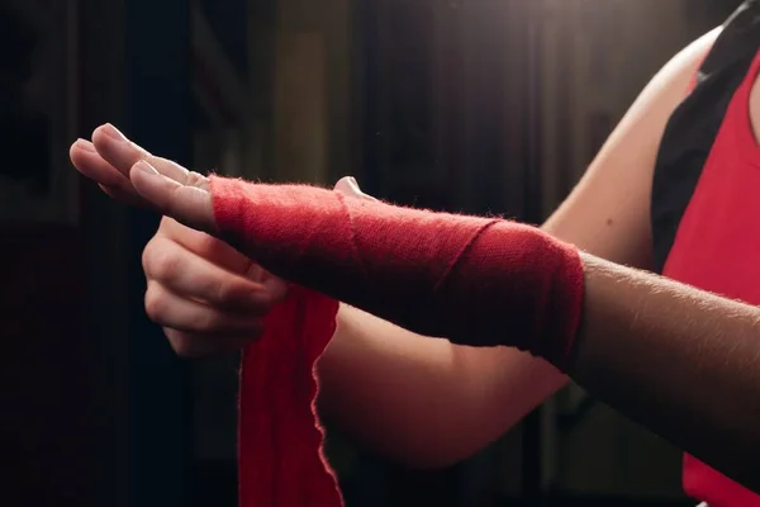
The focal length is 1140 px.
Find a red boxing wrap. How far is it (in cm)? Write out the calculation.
Position in the image: (412, 265)
Edges: (214, 209), (579, 311)
Size in pixels = √((579 - 214)² + (311 - 209)²) = 379 px
Actual size ≈ 20.0 cm
Distance from the camera = focal length · actual size / size in pixels = 1140 · 20.0 / 379 = 60.2 cm
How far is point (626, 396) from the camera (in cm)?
62.3
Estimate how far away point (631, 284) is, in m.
0.626
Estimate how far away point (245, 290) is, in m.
0.659
